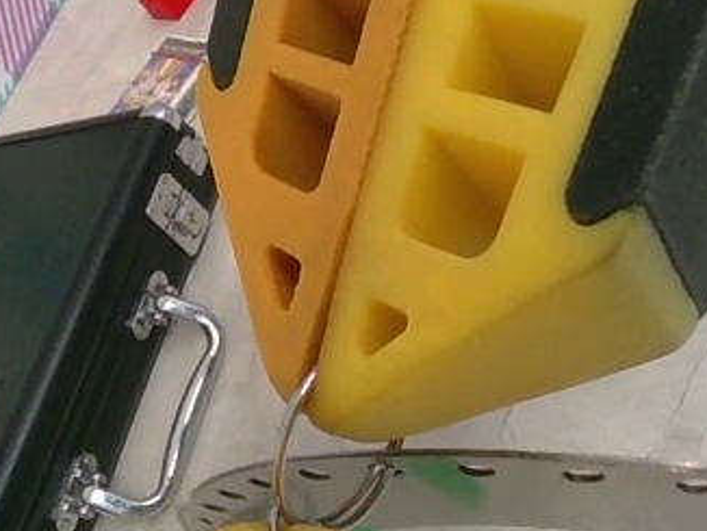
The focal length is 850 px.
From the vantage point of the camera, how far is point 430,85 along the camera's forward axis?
0.077 meters

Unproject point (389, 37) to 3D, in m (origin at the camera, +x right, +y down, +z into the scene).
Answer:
(0.003, -0.021, 0.079)

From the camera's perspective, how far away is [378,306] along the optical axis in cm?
8.2

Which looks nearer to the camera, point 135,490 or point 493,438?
point 493,438

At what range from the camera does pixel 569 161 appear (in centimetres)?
6.9

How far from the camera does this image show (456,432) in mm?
329

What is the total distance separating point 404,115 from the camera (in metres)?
0.078

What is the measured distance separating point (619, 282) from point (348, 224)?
1.00 inches

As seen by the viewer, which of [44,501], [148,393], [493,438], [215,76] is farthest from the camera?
[148,393]

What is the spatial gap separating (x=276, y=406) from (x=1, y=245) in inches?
6.94

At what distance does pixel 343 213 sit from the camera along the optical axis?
0.083 m

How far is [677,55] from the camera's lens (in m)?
0.065

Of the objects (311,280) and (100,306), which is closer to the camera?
(311,280)

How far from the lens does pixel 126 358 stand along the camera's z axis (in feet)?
1.303

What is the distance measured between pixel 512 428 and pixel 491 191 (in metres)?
0.253

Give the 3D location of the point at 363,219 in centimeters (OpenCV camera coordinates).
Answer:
(0.1, -0.4, 8.2)
